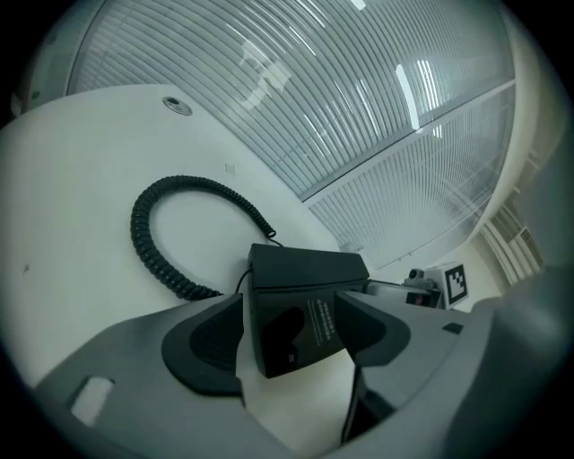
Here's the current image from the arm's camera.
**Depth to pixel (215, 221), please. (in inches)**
5 inches

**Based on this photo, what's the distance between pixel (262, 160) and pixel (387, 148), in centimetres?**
39 centimetres

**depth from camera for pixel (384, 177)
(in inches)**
17 inches

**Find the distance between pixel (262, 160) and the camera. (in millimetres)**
373 millimetres

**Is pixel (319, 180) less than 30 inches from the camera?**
yes

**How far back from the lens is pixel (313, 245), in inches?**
14 inches

